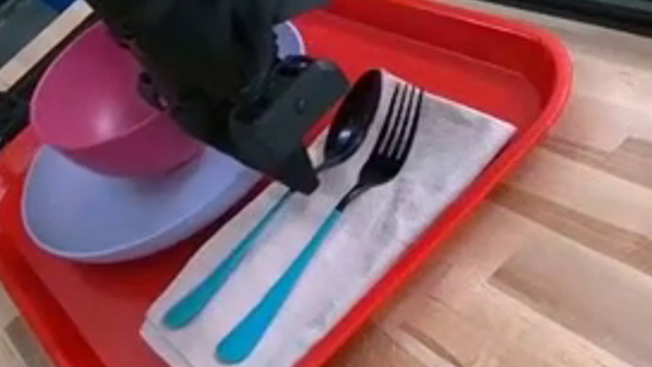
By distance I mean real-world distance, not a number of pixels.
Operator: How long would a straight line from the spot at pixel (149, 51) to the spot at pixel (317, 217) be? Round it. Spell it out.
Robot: fifteen centimetres
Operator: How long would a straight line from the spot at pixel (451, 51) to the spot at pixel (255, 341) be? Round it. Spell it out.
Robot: twenty-four centimetres
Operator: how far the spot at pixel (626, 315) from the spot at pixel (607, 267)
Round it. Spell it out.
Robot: three centimetres
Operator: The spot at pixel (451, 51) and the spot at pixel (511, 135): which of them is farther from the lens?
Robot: the spot at pixel (451, 51)
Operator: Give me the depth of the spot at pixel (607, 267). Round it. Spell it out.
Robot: thirty-nine centimetres
